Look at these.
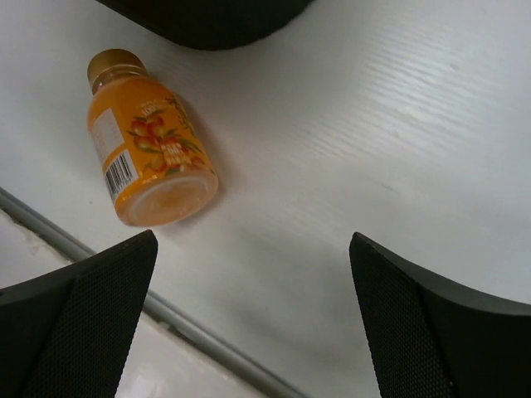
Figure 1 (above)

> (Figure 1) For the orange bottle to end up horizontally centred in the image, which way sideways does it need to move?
right
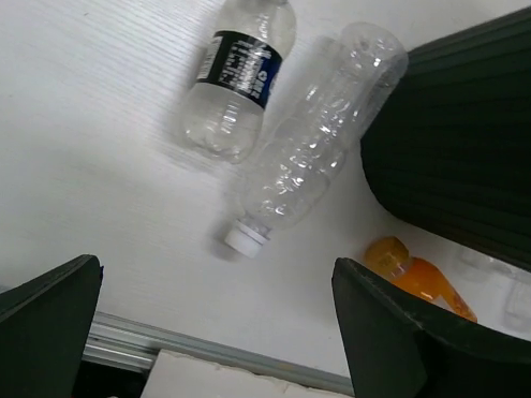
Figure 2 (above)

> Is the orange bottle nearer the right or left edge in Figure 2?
right
